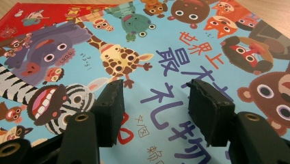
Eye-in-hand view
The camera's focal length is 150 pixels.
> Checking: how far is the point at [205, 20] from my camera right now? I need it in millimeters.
157
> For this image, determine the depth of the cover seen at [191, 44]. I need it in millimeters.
140
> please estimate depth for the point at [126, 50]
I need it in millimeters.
139
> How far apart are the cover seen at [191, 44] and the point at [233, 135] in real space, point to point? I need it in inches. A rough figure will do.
4
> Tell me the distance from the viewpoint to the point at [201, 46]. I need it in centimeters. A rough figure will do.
14
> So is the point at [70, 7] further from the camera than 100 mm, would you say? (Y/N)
Y
